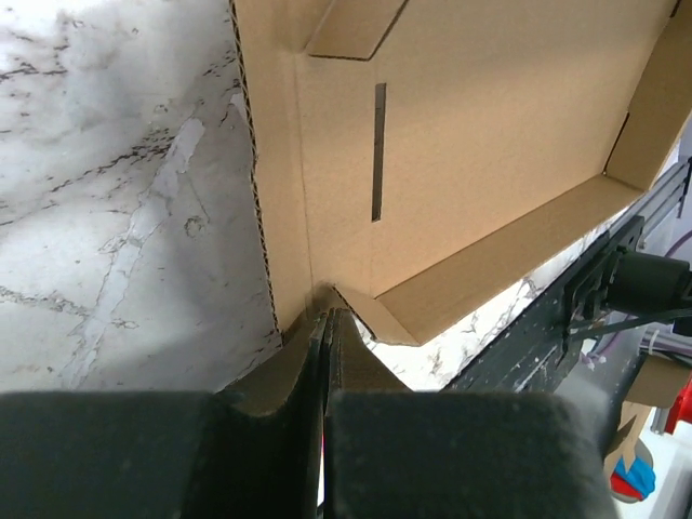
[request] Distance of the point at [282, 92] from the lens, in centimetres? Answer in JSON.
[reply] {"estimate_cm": 11.7}
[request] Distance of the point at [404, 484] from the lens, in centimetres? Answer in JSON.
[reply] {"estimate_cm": 2.9}
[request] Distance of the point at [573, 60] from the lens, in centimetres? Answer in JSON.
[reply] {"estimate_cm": 20.8}
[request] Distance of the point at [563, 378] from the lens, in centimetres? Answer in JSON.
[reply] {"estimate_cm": 42.2}
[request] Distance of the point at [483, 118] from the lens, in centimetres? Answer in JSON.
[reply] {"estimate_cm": 18.2}
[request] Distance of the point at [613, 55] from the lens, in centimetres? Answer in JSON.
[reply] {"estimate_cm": 23.1}
